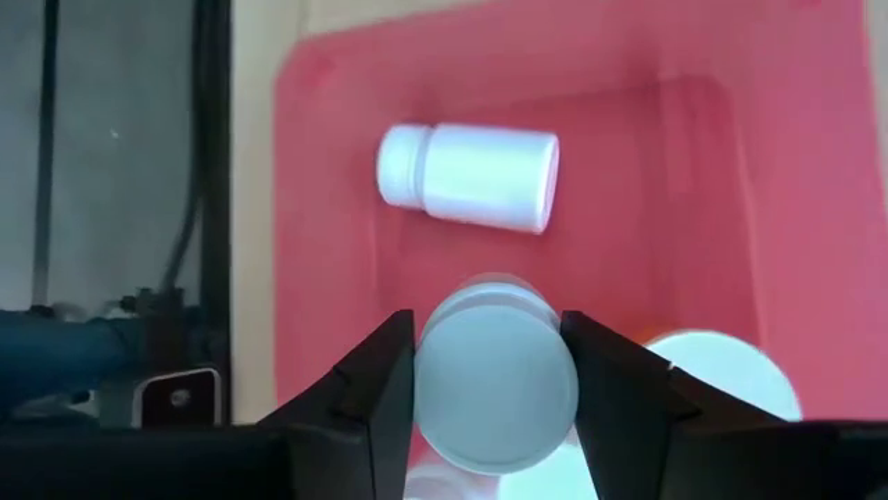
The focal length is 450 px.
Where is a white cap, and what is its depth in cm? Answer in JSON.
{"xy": [403, 147], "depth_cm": 18.8}
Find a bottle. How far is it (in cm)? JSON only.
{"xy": [473, 174], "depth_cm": 17.8}
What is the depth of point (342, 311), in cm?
21.6
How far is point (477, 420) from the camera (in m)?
0.094
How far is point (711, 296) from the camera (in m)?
0.186
